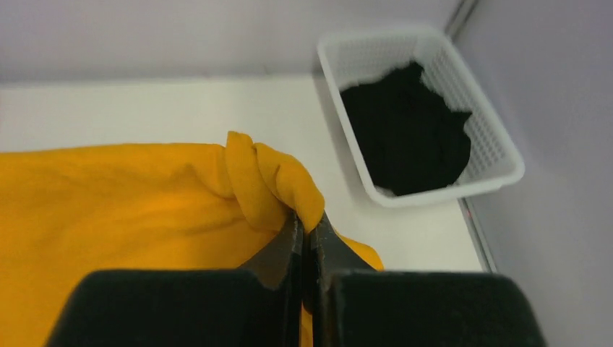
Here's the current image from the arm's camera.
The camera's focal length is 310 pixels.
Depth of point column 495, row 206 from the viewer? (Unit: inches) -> About 21.4 in.
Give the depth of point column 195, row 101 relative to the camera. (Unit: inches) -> Somewhere near 24.0 in.
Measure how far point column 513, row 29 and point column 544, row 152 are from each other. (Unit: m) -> Close to 0.199 m.
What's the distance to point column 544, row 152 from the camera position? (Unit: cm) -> It's roughly 45.0 cm from the lens.
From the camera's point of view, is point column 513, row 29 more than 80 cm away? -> nope
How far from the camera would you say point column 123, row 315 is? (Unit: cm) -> It's about 3.1 cm away.
